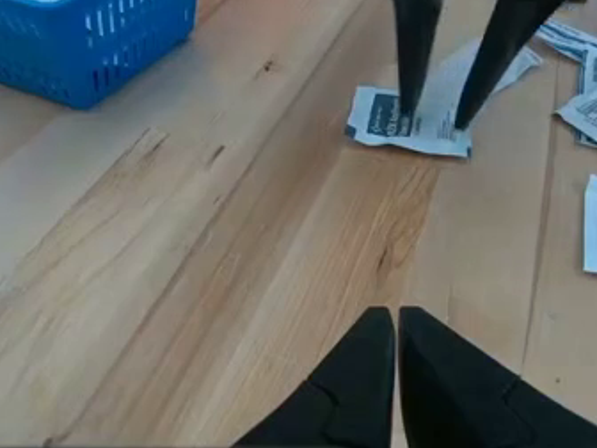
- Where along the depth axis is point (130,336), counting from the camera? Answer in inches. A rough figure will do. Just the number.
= 8
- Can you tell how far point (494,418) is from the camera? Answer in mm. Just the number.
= 62
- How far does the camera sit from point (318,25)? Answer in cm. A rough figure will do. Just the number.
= 35
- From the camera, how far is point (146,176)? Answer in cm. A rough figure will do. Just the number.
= 25
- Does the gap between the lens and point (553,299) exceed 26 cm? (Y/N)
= N
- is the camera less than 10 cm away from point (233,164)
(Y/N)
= N
